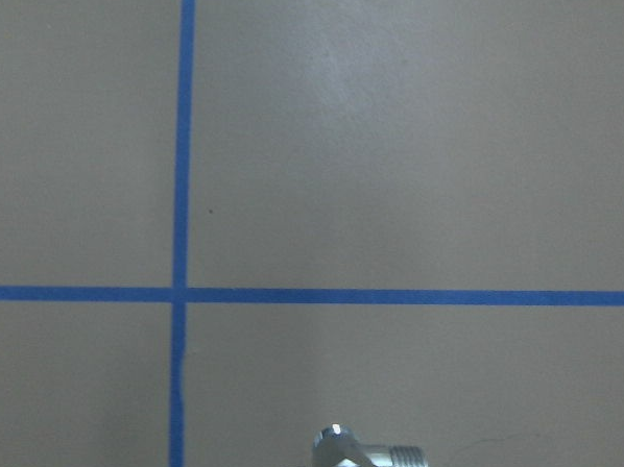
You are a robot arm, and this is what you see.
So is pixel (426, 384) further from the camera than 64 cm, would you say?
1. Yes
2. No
2
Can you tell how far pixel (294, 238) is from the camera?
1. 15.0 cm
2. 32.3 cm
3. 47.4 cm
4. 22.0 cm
2
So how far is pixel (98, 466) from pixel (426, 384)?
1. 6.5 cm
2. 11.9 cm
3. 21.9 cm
3
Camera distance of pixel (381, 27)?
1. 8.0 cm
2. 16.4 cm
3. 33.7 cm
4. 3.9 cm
3
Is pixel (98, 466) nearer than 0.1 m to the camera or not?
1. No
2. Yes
1
